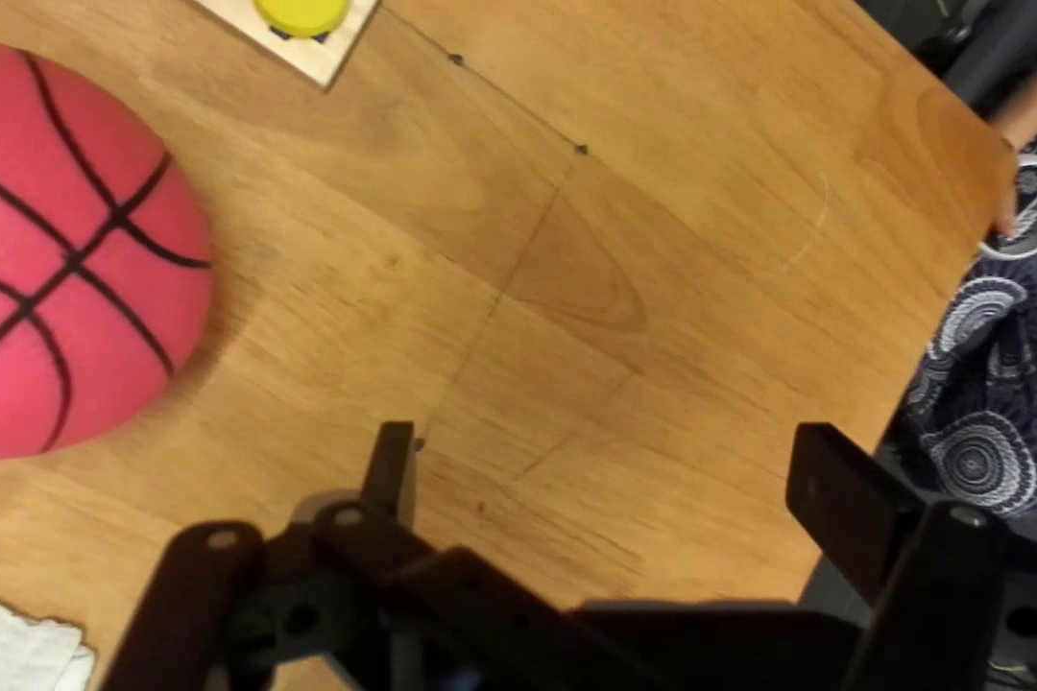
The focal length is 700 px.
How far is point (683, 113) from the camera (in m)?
0.33
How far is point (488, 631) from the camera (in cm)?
8.3
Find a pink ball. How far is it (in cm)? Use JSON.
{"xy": [31, 248], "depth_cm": 16.6}
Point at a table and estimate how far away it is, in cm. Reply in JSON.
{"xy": [518, 355], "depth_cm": 32.4}
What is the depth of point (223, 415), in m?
0.29
